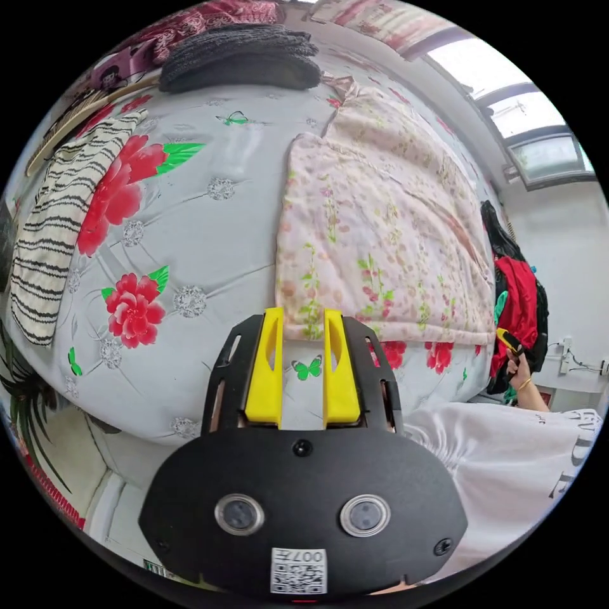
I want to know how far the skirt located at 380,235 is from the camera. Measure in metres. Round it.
About 0.23 metres
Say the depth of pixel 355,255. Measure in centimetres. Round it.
About 21 centimetres
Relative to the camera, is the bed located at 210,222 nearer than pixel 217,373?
No
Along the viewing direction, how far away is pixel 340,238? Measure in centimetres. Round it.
About 21 centimetres
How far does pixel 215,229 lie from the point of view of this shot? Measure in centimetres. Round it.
About 16 centimetres
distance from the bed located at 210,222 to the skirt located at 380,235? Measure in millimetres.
About 219 millimetres
